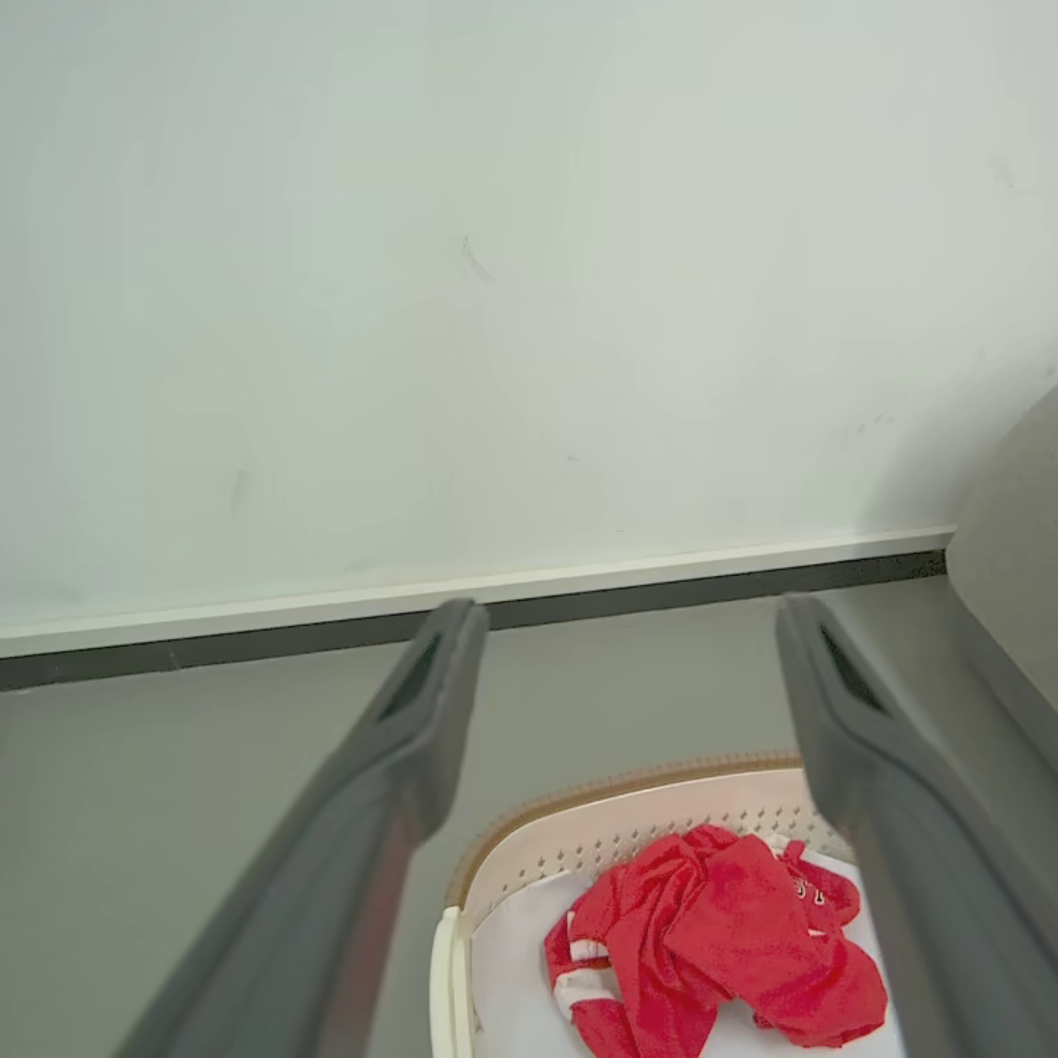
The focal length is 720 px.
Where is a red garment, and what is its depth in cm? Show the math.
Pixel: (703, 927)
Edge pixels: (545, 954), (841, 930)
Size in the image = √((841 − 545)² + (954 − 930)²) = 297 px
Physical size ≈ 17.4 cm
Depth = focal length × physical size ÷ size in the image = 720 × 17.4 ÷ 297 = 42.2 cm
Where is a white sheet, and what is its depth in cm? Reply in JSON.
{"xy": [500, 960], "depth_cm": 41.4}
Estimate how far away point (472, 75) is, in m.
0.457
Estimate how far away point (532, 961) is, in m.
0.429
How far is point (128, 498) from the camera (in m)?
0.580
